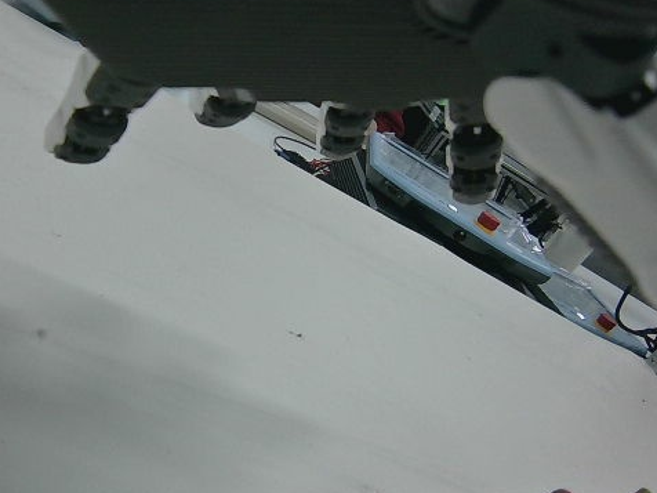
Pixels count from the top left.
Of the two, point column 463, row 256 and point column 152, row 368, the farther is point column 463, row 256.
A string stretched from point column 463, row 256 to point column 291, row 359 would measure 496 mm.
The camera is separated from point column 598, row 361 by 758 mm.
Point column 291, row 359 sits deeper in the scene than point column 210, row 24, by 294 mm.
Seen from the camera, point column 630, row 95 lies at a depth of 87 mm.
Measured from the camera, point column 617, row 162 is 92 mm away.
